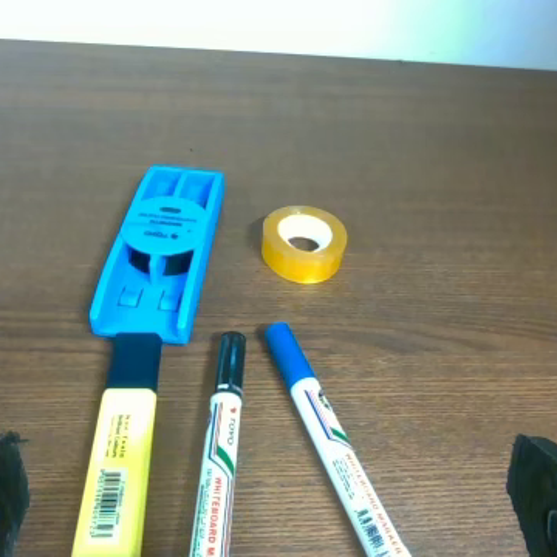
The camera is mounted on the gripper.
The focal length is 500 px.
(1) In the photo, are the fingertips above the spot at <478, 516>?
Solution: yes
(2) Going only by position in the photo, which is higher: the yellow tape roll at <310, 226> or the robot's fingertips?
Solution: the yellow tape roll at <310, 226>
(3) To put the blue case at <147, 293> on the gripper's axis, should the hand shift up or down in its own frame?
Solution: down
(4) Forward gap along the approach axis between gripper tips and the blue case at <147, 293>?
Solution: 19cm
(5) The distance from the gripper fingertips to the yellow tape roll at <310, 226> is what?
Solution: 25cm
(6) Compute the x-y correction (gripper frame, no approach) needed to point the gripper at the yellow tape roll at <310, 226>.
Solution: right 2cm and down 4cm
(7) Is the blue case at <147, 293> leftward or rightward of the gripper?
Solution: left
